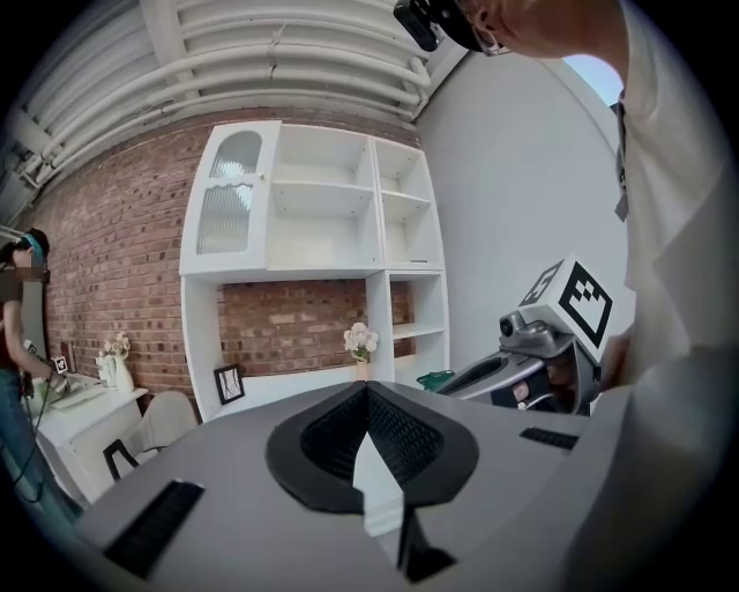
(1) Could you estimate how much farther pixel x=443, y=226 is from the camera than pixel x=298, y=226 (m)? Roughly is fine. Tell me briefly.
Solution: 0.33 metres farther.
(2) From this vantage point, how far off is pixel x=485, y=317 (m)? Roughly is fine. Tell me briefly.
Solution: Close to 0.85 metres.
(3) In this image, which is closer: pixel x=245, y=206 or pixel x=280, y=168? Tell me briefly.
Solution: Pixel x=245, y=206 is nearer.
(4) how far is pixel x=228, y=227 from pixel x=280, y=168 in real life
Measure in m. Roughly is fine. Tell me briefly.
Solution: Straight line: 0.42 metres.
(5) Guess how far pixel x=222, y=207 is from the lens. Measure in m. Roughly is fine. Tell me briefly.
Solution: It's about 0.45 metres away.
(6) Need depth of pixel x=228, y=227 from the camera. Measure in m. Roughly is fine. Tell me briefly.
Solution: Approximately 0.45 metres.
